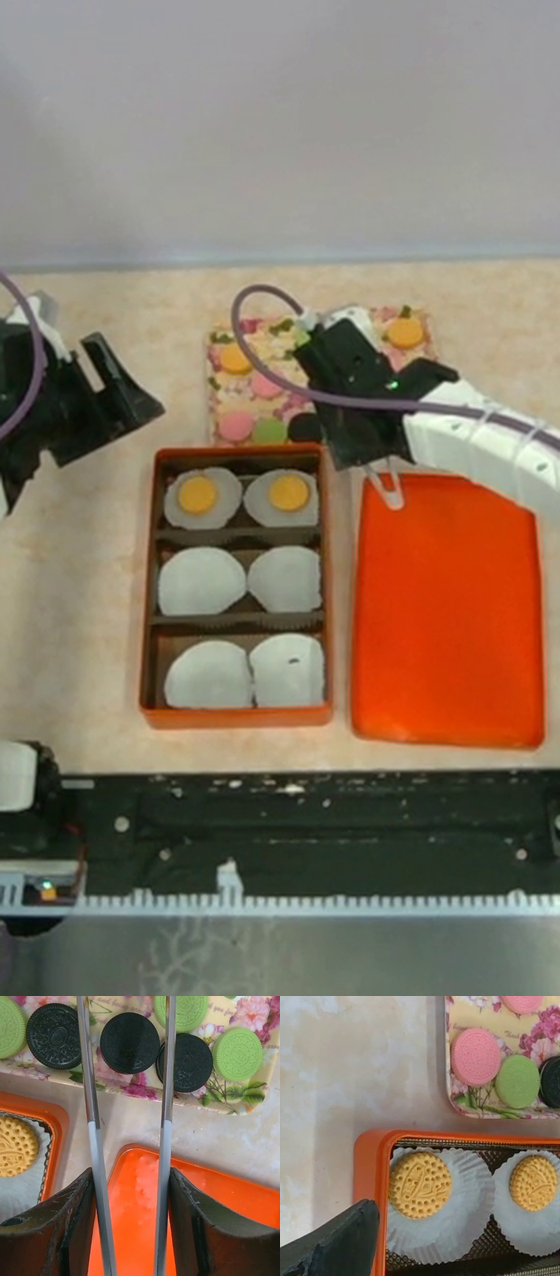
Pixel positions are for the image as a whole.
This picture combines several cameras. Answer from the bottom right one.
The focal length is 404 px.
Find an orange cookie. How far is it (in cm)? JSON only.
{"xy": [420, 1184], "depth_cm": 29.1}
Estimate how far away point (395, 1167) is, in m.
0.284
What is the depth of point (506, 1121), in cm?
34.6
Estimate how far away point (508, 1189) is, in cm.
34.5
